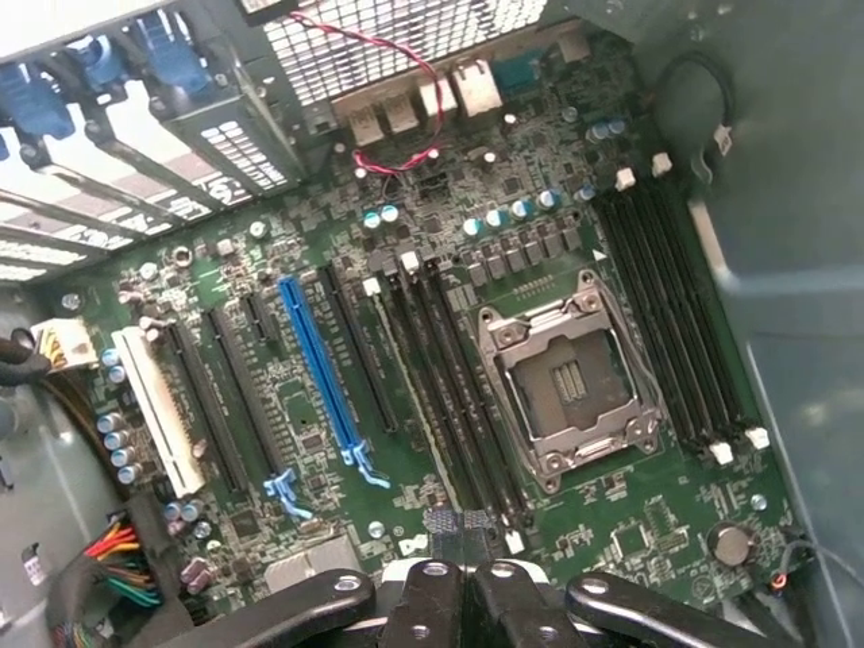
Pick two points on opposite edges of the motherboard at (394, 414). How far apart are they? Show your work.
True size ≈ 30.6 cm
Opposite edges: (163, 500), (714, 296)
Size in pixels = √((714 − 163)² + (500 − 296)²) = 588 px
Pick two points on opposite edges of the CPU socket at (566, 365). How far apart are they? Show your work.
True size ≈ 8.4 cm
Opposite edges: (544, 305), (601, 457)
Size in pixels = √((601 − 544)² + (457 − 305)²) = 162 px
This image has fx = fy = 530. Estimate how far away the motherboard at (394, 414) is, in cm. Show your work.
Distance from the camera = focal length × true size / size in pixels = 530 × 30.6 / 588 = 27.6 cm
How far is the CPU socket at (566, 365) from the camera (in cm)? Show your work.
Distance from the camera = focal length × true size / size in pixels = 530 × 8.4 / 162 = 27.5 cm
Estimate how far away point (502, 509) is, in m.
0.276
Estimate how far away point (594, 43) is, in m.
0.269
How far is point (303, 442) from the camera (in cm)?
27.3
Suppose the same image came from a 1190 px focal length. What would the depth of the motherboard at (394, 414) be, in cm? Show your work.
Distance from the camera = focal length × true size / size in pixels = 1190 × 30.6 / 588 = 61.9 cm
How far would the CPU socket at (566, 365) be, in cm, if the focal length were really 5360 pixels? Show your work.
Distance from the camera = focal length × true size / size in pixels = 5360 × 8.4 / 162 = 277.9 cm
